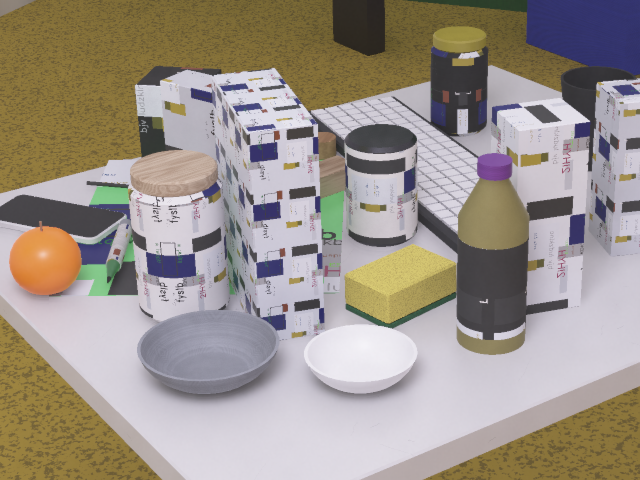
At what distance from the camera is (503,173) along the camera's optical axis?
1196 millimetres

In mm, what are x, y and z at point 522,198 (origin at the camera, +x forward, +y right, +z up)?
(1263, 181, 37)

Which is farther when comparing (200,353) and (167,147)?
(167,147)

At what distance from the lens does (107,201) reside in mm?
1582

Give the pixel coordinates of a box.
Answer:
(548,193)

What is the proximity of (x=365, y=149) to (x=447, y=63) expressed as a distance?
316 millimetres

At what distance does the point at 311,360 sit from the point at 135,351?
0.172 m

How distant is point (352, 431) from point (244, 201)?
0.767 feet

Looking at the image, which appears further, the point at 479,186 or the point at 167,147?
the point at 167,147

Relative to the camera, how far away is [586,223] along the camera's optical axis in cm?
149.2

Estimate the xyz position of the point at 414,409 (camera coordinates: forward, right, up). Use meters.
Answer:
(1.177, 0.079, -0.141)

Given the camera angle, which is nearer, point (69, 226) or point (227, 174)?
point (227, 174)

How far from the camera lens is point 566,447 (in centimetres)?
246.1

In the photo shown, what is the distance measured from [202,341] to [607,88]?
47.0cm

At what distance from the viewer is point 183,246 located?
1.278m

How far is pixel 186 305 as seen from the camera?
1304 millimetres

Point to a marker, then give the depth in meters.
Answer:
[118,248], 1.437 meters

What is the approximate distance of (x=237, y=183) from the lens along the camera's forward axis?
127.2 centimetres

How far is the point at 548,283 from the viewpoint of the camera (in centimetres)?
130.8
